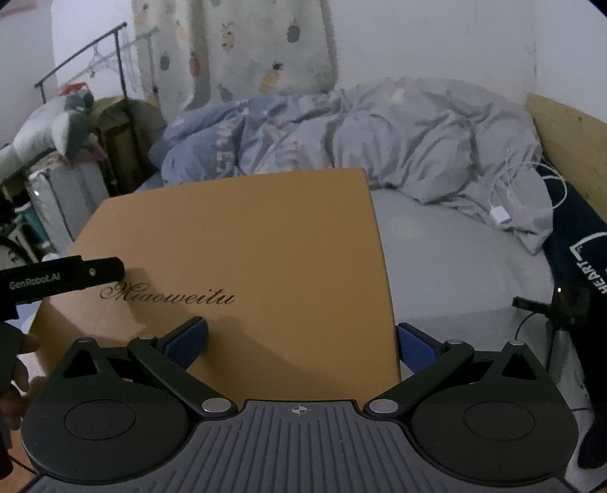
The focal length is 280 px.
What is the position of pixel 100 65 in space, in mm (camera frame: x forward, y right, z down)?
(1183, -1285, -1207)

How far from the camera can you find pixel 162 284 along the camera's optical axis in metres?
0.154

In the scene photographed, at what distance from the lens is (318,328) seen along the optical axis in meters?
0.131

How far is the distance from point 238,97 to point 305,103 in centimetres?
40.1

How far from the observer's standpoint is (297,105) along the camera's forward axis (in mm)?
1150

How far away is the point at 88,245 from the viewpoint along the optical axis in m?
0.184

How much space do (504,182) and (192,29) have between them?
157.6 centimetres

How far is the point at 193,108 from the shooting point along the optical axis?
52.37 inches

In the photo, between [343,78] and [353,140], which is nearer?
[353,140]

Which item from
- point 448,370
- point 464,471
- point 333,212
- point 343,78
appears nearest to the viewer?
point 464,471

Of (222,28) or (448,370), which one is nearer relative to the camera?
(448,370)

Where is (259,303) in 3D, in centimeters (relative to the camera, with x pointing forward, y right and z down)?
(14.2, -2.1, 2.5)

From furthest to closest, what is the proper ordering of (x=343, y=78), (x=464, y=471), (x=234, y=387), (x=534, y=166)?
(x=343, y=78) > (x=534, y=166) > (x=234, y=387) > (x=464, y=471)

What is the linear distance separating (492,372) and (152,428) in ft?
0.277

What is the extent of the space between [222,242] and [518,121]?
4.030ft

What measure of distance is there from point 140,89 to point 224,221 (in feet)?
5.690

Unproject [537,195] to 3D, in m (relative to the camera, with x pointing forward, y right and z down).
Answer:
(0.642, 0.730, -0.181)

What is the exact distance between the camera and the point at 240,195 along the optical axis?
0.200 meters

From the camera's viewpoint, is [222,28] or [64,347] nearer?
[64,347]

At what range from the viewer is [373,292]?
141mm

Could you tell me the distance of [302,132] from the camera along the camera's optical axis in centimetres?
92.4

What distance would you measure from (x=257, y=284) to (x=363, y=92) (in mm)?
1178

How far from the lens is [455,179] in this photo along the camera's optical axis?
76.7 cm
